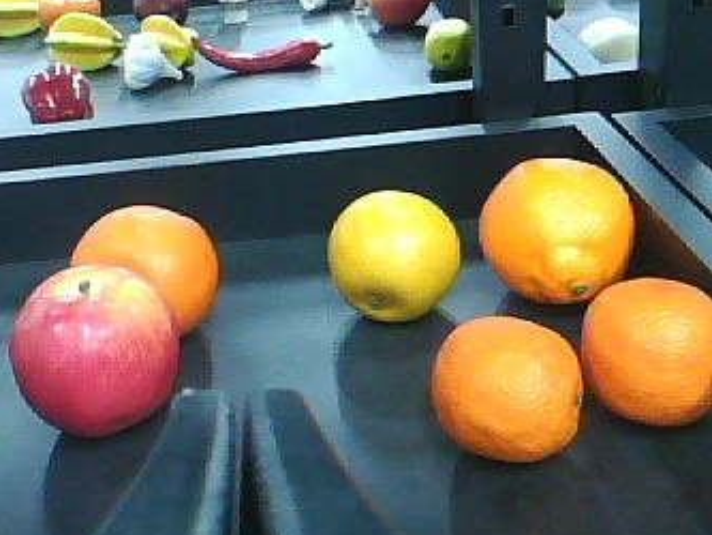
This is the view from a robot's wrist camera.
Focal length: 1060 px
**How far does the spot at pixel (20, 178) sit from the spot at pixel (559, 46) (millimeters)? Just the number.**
494

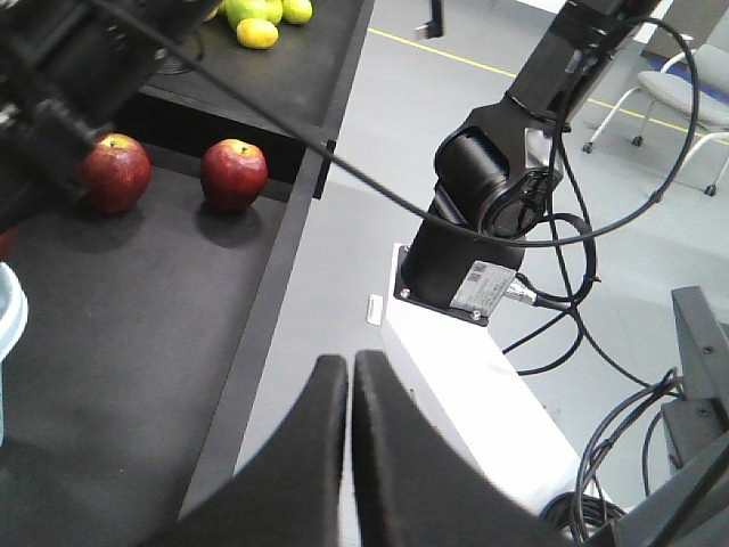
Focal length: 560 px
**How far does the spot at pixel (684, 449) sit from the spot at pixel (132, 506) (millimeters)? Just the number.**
354

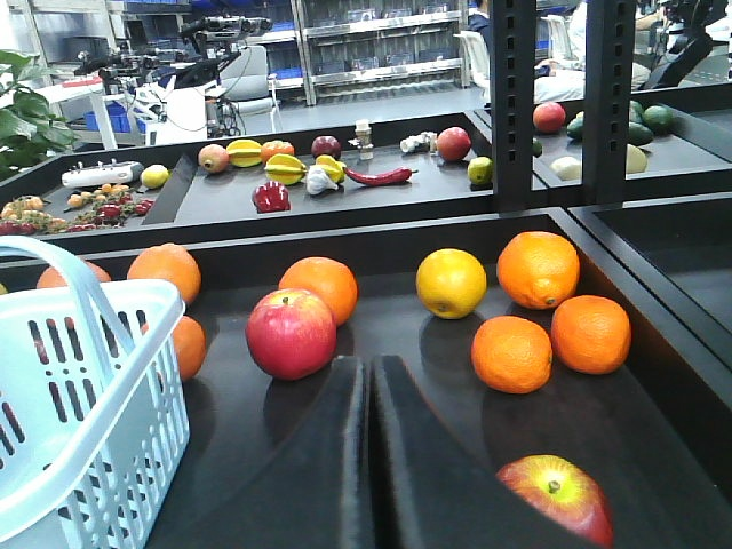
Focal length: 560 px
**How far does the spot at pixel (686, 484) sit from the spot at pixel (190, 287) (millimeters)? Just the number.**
602

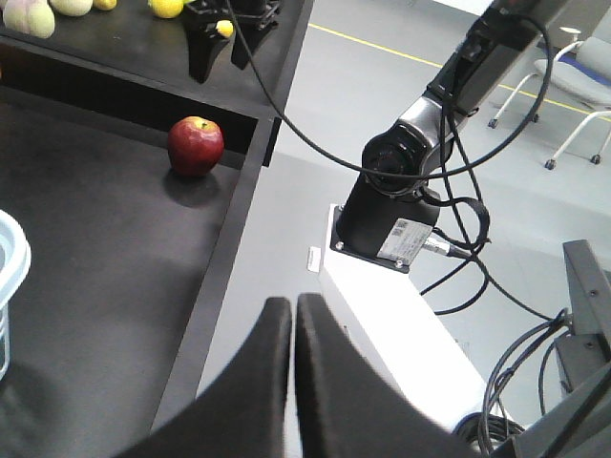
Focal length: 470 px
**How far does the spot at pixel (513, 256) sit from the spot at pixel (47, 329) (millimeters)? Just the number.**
1952

